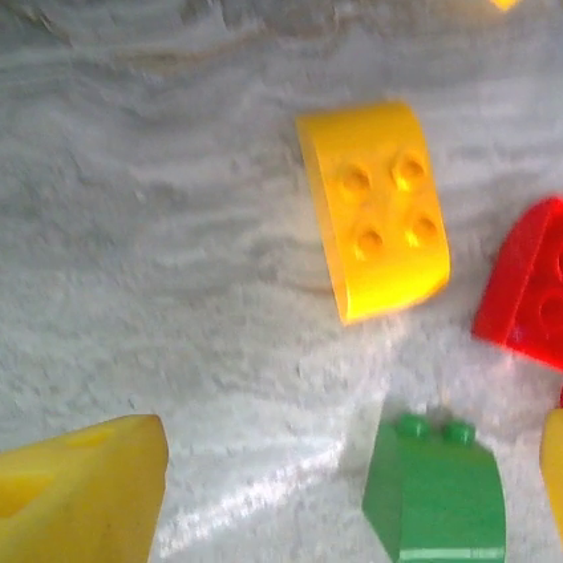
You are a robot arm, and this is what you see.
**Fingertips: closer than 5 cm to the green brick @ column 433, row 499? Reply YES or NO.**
NO.

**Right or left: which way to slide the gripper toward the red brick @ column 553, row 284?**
right

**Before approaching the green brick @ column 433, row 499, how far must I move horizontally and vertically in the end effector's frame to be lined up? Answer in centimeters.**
right 2.2 and down 5.0

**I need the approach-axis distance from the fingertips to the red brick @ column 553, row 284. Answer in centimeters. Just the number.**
6.7

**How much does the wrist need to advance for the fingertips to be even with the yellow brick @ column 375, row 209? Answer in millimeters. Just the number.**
64

